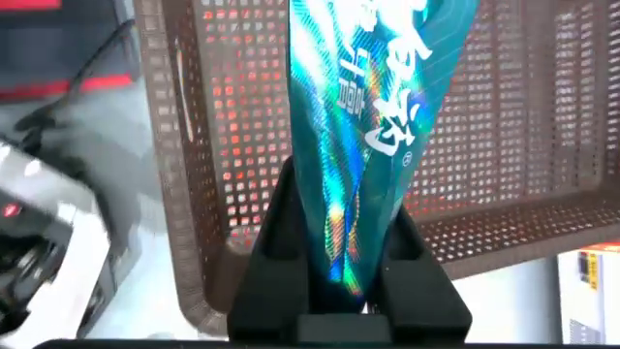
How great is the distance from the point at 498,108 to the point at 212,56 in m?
0.320

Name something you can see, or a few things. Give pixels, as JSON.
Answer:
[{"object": "teal box", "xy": [360, 145]}]

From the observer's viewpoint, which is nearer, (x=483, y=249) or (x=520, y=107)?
(x=483, y=249)

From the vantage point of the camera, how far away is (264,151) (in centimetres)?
30.1

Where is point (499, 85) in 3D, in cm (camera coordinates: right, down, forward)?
(22.2, -10.2, 36.5)

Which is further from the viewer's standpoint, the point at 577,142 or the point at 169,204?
the point at 577,142

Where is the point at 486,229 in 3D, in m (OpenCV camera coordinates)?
(0.185, 0.058, 0.328)

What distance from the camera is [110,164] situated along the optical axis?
903 millimetres

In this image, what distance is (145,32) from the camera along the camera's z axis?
21.2cm

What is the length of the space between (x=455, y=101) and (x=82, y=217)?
83.0 centimetres

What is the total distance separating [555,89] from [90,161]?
1.044 metres

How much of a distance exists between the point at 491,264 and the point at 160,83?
31.5cm

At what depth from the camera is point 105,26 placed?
805 mm

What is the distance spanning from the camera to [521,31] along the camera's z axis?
1.187 ft

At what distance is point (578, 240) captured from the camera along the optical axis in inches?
12.39

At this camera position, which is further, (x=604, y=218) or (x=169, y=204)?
(x=604, y=218)

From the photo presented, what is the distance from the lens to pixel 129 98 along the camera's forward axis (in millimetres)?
879

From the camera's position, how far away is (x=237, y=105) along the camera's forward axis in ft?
0.948
